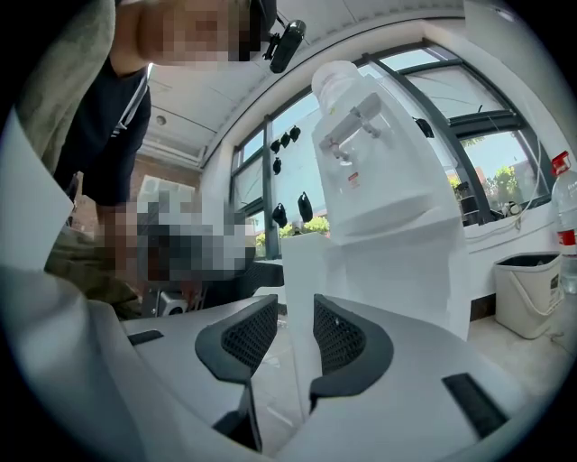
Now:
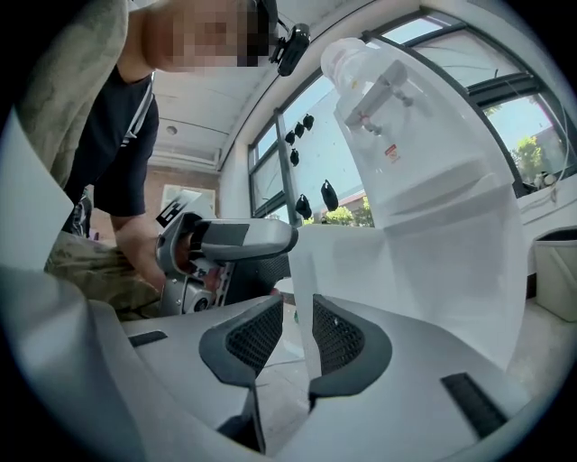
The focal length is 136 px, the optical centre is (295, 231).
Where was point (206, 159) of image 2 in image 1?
[190, 154]
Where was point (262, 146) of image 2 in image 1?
[248, 150]
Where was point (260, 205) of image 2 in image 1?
[238, 208]
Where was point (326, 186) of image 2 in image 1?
[303, 198]
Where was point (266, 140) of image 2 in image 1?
[252, 144]
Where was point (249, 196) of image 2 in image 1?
[228, 198]
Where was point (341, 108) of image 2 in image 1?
[317, 131]
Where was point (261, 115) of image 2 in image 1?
[251, 119]
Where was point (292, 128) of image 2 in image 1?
[279, 137]
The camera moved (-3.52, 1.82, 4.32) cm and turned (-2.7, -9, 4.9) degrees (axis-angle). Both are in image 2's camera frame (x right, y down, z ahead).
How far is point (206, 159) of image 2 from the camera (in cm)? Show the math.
Match in image 1: (190, 154)
Lens distortion: too large to triangulate
Depth ≈ 250.4 cm
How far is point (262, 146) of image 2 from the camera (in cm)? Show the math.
Match in image 1: (248, 150)
Lens distortion: too large to triangulate
Depth ≈ 209.1 cm
